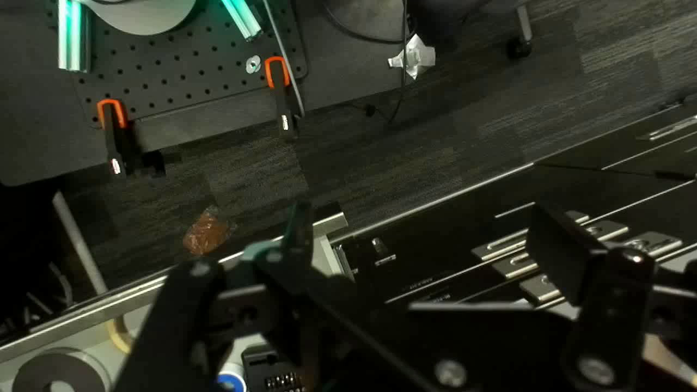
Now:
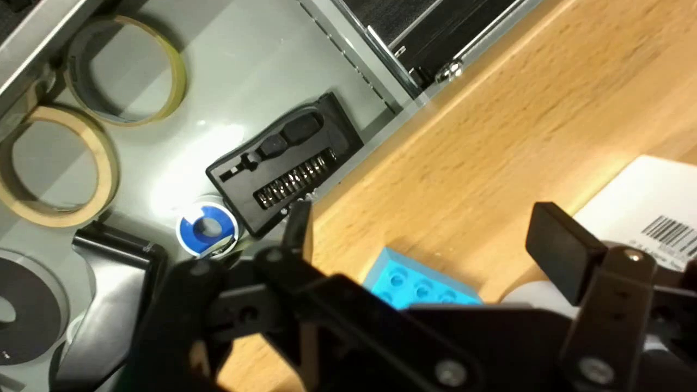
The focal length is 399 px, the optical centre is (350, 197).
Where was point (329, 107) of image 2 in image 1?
hidden
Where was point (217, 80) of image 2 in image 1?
hidden
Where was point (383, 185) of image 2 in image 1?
out of view
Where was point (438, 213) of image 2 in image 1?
out of view
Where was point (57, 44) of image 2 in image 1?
hidden
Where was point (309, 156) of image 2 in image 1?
hidden
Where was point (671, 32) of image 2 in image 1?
out of view
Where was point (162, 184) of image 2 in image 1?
hidden
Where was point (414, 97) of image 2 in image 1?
hidden
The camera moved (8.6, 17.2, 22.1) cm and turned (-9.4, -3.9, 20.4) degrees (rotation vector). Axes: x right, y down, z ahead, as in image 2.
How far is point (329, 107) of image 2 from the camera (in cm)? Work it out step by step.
In image 1: hidden, so can't triangulate
Depth ≈ 33.6 cm
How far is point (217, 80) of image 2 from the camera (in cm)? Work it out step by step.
In image 1: hidden, so can't triangulate
Depth ≈ 34.2 cm
